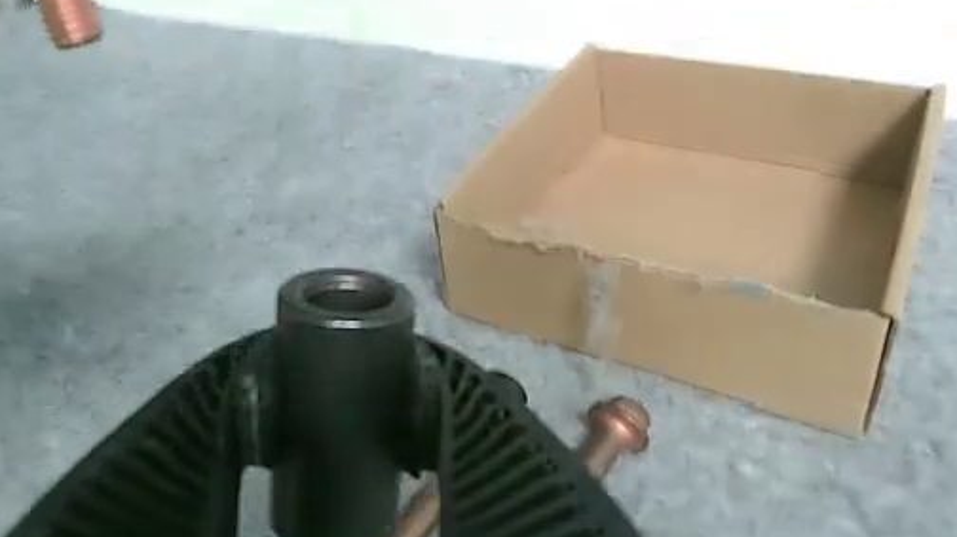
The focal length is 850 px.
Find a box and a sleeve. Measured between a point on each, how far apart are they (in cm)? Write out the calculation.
Box: pixel (669, 306), depth ≈ 27.8 cm
Sleeve: pixel (342, 363), depth ≈ 10.8 cm
Difference across the image ≈ 9.8 cm
Depth difference = 27.8 − 10.8 = 17.0 cm
Distance = √(difference across the image² + depth difference²) = √(9.8² + 17.0²) = 19.6 cm
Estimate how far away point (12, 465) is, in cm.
30.7
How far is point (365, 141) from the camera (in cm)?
47.0
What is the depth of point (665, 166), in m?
0.41
